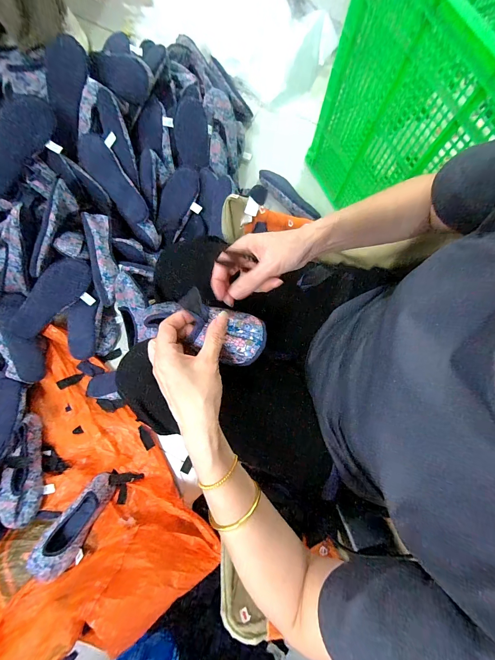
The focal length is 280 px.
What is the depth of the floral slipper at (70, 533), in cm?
67.7
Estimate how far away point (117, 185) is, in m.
0.754
